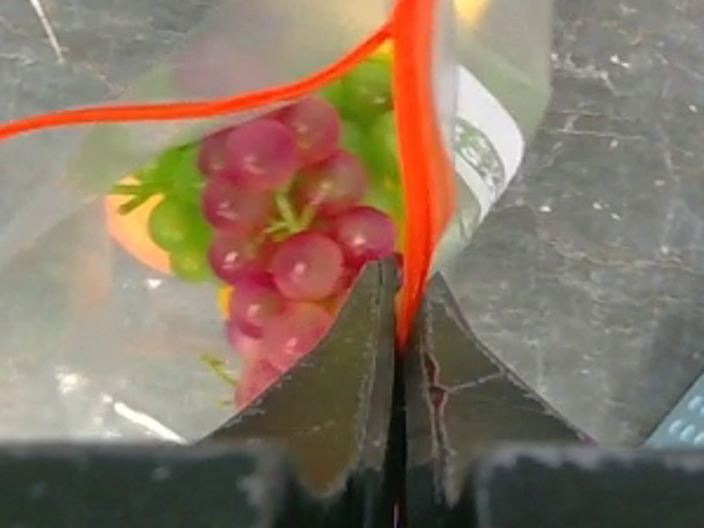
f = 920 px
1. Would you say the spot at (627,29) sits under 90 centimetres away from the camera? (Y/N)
Y
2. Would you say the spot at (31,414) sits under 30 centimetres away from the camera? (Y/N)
N
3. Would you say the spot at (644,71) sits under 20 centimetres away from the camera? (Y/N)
N
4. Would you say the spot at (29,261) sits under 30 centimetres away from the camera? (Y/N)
N
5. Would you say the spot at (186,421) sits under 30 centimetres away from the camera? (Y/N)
N
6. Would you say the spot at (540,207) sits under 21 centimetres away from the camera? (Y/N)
N
